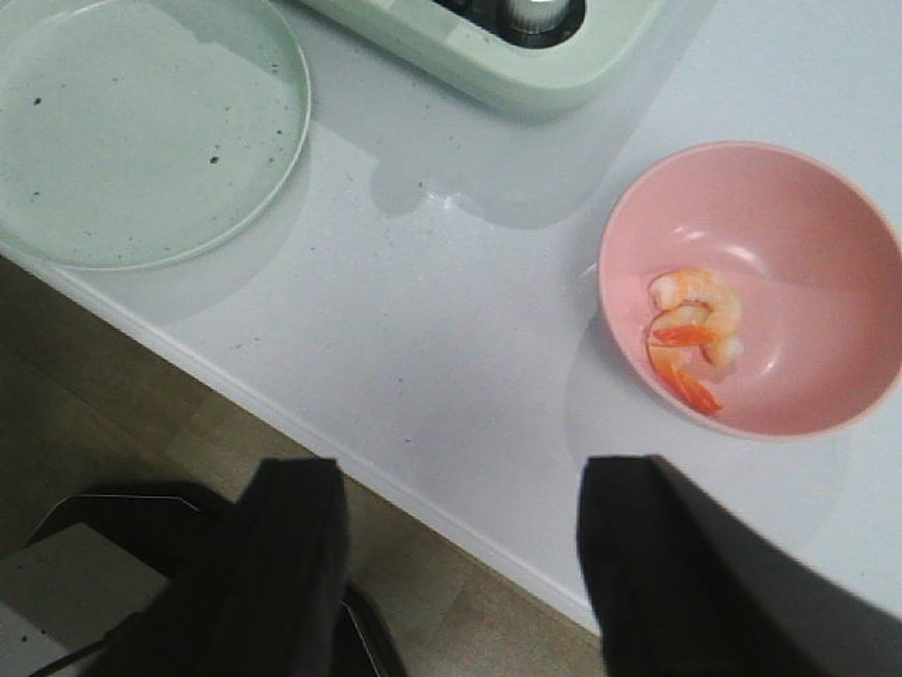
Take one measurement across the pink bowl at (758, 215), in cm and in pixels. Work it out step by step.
Actual size ≈ 13.1 cm
Edges: (750, 143), (750, 436)
Size in pixels = 436 − 143 = 293 px
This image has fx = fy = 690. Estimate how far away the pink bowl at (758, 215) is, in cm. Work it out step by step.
Distance from the camera = focal length × actual size / size in pixels = 690 × 13.1 / 293 = 30.8 cm
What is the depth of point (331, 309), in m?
0.35
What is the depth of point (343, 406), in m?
0.33
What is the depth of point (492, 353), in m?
0.34
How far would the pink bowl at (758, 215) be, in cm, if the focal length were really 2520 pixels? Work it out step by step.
Distance from the camera = focal length × actual size / size in pixels = 2520 × 13.1 / 293 = 112.7 cm
